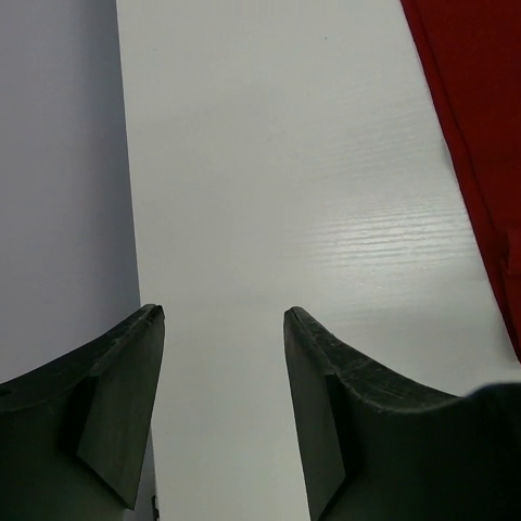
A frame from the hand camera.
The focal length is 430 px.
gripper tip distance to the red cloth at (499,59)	23.8 cm.
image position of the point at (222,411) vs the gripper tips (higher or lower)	Lower.
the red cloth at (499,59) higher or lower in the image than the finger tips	Higher.
